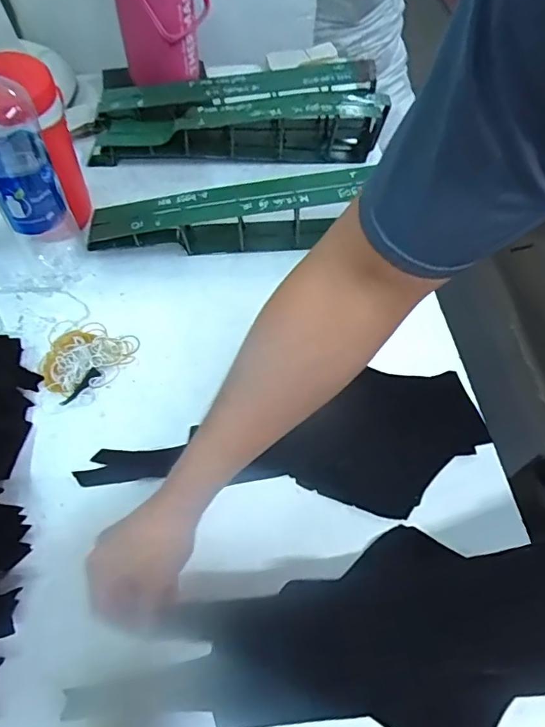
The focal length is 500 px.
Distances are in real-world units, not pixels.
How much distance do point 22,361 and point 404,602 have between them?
55.3 centimetres

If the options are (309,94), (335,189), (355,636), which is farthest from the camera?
(309,94)

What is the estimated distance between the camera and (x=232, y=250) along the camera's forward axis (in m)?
0.788

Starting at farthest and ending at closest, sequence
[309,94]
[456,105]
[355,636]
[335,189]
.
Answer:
[309,94] > [335,189] > [355,636] > [456,105]

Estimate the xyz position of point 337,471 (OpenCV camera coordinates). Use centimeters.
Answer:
(7.8, 12.9, 60.3)

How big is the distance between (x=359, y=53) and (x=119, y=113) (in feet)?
2.712

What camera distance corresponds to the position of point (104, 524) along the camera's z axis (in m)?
0.578

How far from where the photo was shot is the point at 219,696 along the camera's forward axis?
1.603 feet

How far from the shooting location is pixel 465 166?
25.2 centimetres

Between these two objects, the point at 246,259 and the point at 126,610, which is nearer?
the point at 126,610

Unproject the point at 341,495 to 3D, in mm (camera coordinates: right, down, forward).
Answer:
(80, 155, 595)

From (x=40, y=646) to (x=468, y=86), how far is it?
59.3cm

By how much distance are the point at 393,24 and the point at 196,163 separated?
949 millimetres

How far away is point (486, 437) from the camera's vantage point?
24.85 inches

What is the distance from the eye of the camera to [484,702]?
478mm

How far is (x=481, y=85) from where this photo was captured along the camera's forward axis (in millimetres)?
218

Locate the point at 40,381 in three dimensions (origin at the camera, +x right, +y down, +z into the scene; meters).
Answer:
(-0.309, 0.023, 0.658)

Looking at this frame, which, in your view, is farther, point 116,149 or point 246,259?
point 116,149

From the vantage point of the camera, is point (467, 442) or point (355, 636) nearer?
point (355, 636)

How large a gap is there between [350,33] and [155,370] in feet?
3.715

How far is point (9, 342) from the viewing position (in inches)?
25.97

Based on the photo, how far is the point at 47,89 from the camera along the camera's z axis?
0.650m

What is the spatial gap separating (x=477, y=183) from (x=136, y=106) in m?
0.790
